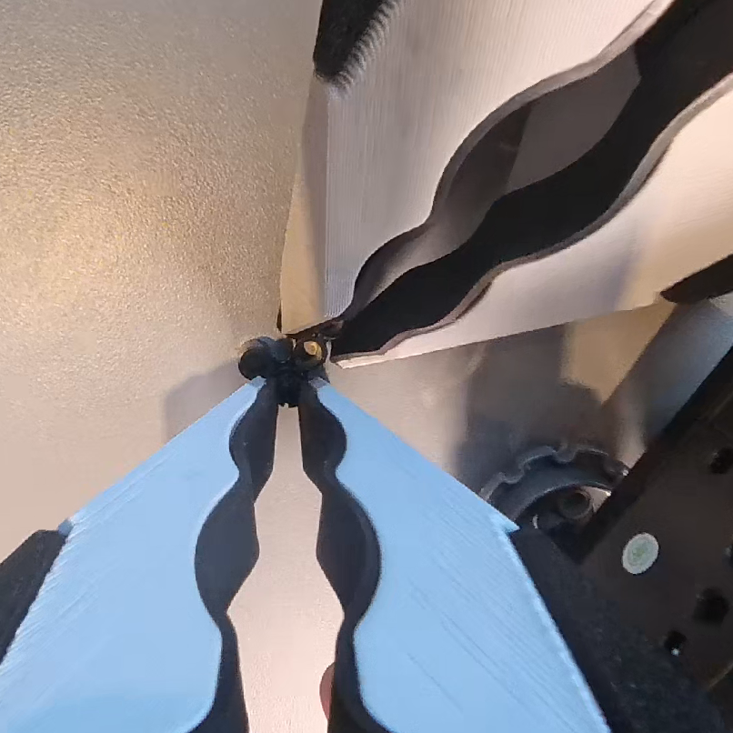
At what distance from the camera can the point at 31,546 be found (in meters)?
0.087

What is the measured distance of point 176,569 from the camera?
0.084m

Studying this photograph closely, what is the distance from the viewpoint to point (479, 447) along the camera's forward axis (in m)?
0.174

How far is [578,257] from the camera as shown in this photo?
117 mm

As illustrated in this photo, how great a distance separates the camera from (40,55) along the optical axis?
0.462ft
